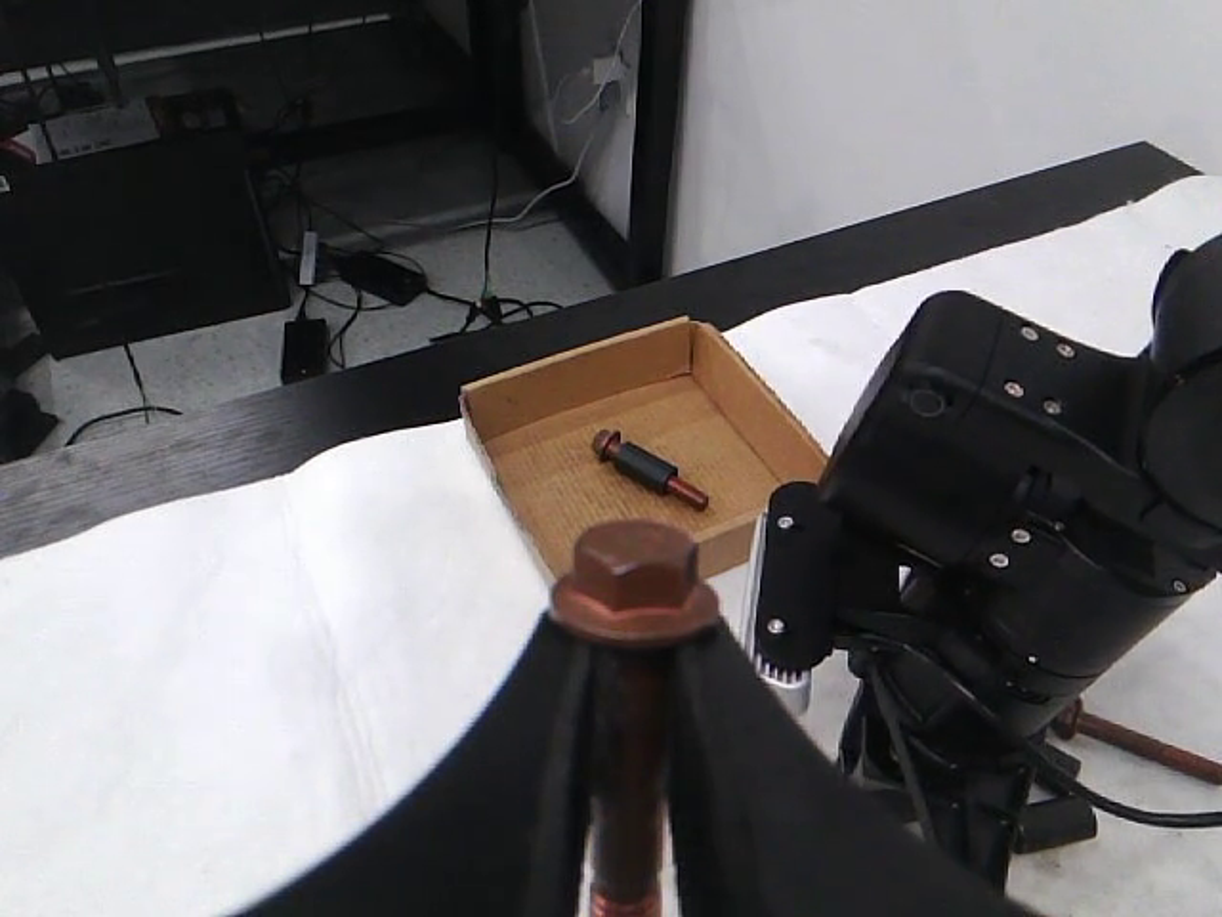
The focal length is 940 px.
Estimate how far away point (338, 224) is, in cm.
200.9
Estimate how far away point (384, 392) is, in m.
0.587
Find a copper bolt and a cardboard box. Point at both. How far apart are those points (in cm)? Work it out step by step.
Copper bolt: at (1177, 755), depth ≈ 41.7 cm
Cardboard box: at (673, 386), depth ≈ 59.3 cm
Offset in the image plane ≈ 26.8 cm
Depth offset = 59.3 - 41.7 = 17.6 cm
Straight-line distance = √(offset in the image plane² + depth offset²) = √(26.8² + 17.6²) = 32.1 cm
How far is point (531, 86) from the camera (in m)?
2.036
